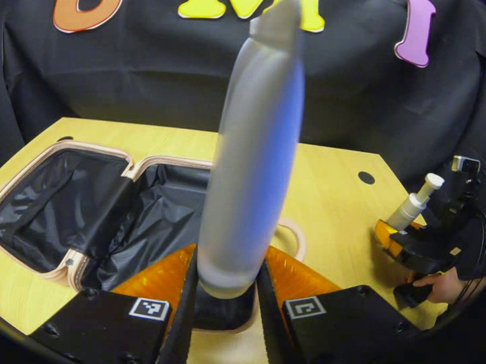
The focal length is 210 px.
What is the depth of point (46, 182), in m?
0.295
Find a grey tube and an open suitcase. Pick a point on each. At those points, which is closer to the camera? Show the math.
Grey tube: at (254, 159), depth ≈ 8.0 cm
Open suitcase: at (96, 212), depth ≈ 25.7 cm
Depths: 8.0 < 25.7
Answer: grey tube
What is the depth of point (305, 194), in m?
0.442
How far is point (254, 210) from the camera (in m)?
0.085
